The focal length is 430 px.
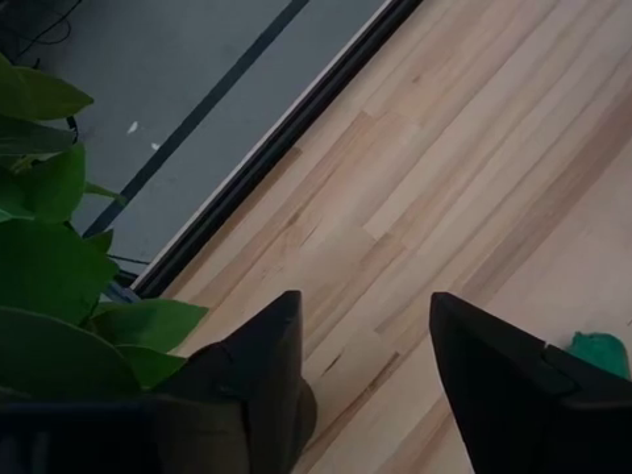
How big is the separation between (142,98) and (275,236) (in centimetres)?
155.1

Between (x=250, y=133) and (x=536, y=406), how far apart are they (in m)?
1.565

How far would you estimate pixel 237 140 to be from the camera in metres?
1.558

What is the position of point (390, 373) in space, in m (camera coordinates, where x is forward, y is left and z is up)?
(0.384, -0.068, -0.124)

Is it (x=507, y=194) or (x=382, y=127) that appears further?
(x=382, y=127)

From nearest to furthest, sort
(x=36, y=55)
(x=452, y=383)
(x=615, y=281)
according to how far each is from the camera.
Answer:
1. (x=452, y=383)
2. (x=615, y=281)
3. (x=36, y=55)

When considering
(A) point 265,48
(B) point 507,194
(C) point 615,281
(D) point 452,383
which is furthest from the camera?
(A) point 265,48

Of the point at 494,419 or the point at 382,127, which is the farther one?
the point at 382,127

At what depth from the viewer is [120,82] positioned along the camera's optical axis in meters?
1.818

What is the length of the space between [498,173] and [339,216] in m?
0.163

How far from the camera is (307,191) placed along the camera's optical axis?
18.40 inches

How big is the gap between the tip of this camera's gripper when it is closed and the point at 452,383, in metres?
0.027

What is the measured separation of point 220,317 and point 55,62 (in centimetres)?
208.7

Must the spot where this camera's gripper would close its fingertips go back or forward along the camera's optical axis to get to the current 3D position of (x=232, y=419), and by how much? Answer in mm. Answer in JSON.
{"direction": "back", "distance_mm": 55}

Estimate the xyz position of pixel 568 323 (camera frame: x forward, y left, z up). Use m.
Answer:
(0.351, -0.213, -0.073)

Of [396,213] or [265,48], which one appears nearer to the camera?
[396,213]

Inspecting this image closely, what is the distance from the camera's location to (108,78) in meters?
1.849

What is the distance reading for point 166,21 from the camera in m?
1.850

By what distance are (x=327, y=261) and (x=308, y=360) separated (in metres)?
0.099

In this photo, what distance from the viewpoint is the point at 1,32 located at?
85.39 inches

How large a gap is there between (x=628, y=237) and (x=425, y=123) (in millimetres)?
216

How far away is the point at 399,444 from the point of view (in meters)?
0.364

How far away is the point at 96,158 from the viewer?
1.727 meters

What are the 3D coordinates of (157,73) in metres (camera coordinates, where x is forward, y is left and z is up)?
(1.769, 0.652, 0.675)

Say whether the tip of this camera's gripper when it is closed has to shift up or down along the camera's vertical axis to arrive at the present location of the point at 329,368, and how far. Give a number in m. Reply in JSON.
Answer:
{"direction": "down", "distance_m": 0.104}

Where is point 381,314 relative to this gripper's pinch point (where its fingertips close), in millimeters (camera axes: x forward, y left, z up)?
(294, -49, -53)

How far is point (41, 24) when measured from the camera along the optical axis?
83.21 inches
